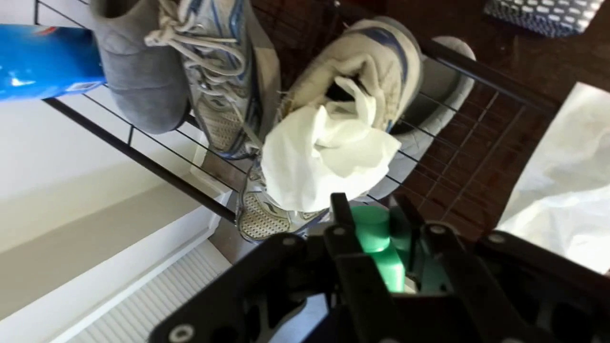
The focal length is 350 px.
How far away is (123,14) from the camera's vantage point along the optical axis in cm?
34.1

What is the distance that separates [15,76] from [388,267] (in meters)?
0.430

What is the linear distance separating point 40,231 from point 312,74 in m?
1.203

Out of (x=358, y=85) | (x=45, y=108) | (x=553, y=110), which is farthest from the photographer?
(x=45, y=108)

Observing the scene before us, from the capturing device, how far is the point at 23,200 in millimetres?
990

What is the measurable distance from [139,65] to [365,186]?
0.261 m

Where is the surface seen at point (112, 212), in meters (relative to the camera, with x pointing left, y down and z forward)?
(0.734, 0.147, 1.315)

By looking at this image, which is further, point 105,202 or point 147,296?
point 147,296

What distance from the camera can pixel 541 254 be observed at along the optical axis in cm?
11.1

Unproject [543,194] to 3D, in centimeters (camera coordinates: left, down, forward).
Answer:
(-21.2, 1.9, 31.4)

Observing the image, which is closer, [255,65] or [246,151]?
[255,65]

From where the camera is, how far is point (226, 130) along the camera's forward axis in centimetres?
36.2

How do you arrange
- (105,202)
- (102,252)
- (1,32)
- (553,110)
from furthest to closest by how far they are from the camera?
(105,202) > (102,252) > (1,32) > (553,110)

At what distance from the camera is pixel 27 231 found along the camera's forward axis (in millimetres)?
1056

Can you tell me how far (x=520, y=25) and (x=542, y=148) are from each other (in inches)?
13.03

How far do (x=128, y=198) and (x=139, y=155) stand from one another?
3.486ft

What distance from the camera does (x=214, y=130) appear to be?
0.367 m

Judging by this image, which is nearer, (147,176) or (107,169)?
(107,169)

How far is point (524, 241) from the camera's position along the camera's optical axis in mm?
119

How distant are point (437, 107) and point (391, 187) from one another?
0.420ft

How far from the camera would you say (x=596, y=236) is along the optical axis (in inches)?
11.72

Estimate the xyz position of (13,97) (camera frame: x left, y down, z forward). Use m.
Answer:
(0.322, -0.084, 0.383)

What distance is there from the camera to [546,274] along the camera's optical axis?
0.102 metres
